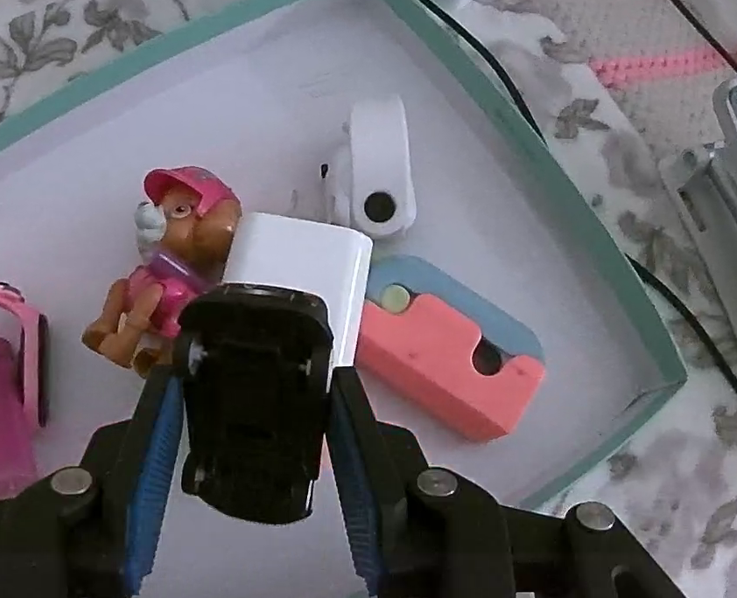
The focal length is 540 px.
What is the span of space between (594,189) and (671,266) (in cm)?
4.8

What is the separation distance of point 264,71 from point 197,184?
0.09 m

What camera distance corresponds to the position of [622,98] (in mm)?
247

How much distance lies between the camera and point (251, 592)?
6.54 inches

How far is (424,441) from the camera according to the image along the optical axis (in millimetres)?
184

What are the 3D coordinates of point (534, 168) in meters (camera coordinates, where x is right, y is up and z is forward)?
(0.066, 0.049, 0.200)

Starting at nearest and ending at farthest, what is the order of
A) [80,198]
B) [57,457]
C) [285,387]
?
[285,387]
[57,457]
[80,198]

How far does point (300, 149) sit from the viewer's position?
216 millimetres

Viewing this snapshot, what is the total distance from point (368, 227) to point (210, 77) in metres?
0.12

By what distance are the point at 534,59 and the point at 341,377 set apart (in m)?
0.20

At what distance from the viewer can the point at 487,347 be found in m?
0.18

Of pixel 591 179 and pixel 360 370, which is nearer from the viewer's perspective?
pixel 360 370

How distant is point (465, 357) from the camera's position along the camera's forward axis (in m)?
0.17

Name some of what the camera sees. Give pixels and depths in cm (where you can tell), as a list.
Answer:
- black toy car (251,401): 10.8 cm
- white charger block (299,279)
- coral case (448,366): 17.1 cm

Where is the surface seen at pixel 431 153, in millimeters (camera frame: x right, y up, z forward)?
(28, 59, 217)

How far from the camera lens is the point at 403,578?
72 millimetres

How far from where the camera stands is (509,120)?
0.20 meters

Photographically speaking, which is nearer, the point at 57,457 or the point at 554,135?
the point at 57,457
